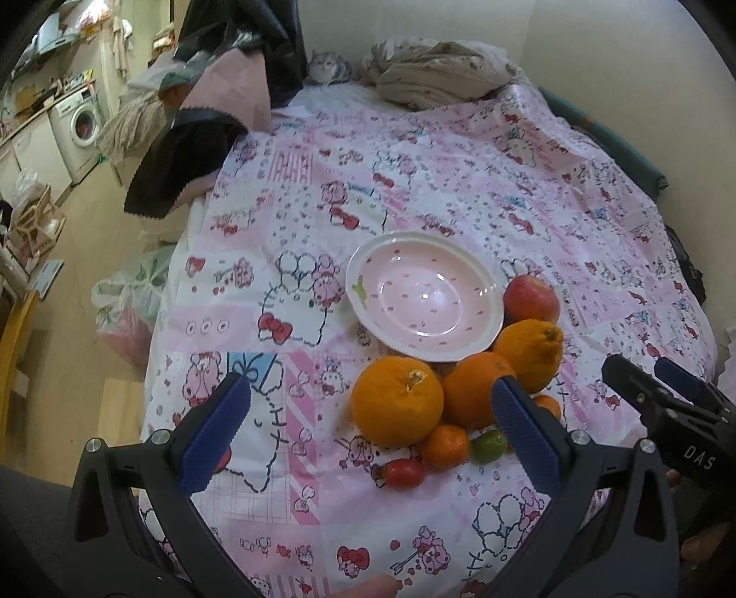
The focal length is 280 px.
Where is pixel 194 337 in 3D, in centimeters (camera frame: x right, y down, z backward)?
(-19.3, 4.8, -26.8)

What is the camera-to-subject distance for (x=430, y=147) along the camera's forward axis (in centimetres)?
61.3

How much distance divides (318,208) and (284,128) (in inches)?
14.34

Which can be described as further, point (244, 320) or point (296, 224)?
point (296, 224)

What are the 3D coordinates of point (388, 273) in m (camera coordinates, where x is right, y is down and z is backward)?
(0.024, -0.028, -0.369)

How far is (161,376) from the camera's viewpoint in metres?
0.231

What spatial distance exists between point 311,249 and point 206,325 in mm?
169

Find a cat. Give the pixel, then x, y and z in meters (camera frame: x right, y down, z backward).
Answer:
[326,69], at (-0.190, -0.997, -0.954)

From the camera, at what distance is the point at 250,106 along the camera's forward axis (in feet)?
1.504

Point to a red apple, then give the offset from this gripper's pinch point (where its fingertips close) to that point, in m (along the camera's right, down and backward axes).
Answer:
(531, 299), offset (0.191, -0.029, -0.165)

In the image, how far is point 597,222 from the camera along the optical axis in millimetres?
539

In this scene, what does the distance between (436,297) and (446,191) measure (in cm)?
27.3

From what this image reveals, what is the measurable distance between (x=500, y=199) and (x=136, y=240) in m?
1.164

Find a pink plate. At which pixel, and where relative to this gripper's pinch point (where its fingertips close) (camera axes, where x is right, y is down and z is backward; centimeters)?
(425,295), offset (7.1, -3.4, -22.6)

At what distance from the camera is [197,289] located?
0.302m

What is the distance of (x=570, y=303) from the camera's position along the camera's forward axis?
14.44 inches

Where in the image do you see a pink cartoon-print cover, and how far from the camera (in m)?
(460, 175), 0.552 m

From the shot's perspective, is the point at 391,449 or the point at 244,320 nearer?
the point at 391,449

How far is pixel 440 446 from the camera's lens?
0.211 metres

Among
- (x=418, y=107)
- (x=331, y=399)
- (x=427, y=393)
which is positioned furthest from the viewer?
(x=418, y=107)

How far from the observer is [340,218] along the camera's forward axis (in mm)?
416

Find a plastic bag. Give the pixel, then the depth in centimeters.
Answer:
[129, 304], 52.6 centimeters
